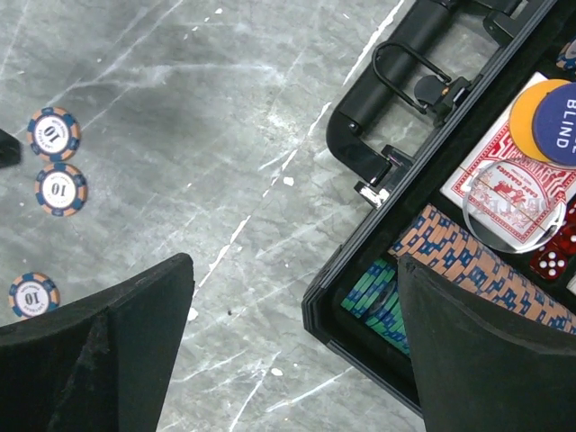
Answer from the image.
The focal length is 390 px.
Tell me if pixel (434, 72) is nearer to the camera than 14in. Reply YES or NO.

YES

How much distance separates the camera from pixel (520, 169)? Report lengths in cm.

22.6cm, roughly.

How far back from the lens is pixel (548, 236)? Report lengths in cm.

The camera is 22.5cm from pixel (548, 236).

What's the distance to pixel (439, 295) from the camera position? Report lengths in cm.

The depth is 9.7cm.

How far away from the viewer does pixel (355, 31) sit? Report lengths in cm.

Around 26.1cm.

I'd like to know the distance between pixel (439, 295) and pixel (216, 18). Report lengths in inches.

Best guess: 10.0in.

